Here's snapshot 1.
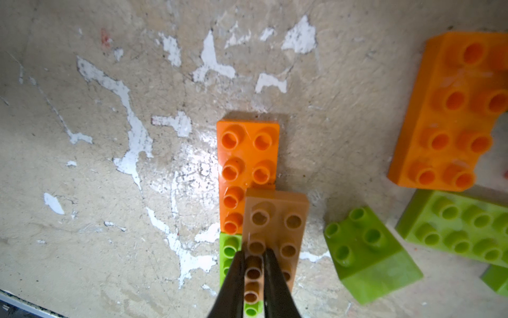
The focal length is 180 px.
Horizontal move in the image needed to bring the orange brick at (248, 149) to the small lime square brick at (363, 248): right.
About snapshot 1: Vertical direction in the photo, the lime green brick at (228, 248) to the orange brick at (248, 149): up.
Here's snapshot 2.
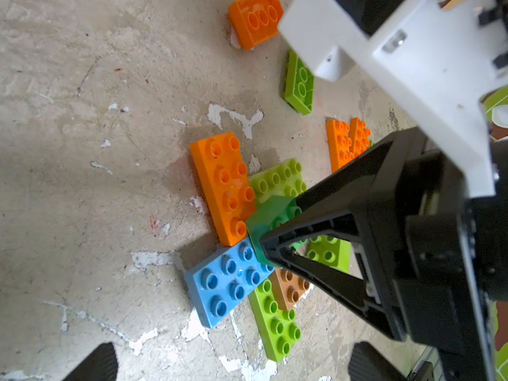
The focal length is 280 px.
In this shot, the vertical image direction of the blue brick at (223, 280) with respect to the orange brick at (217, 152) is down.
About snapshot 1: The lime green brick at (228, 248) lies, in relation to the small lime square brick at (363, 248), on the left side of it in the image.
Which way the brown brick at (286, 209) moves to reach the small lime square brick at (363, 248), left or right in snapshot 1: right.
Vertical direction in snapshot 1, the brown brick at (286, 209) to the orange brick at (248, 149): up.
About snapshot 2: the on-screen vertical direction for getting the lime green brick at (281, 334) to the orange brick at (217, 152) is up
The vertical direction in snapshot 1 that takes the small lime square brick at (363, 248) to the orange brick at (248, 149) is up.
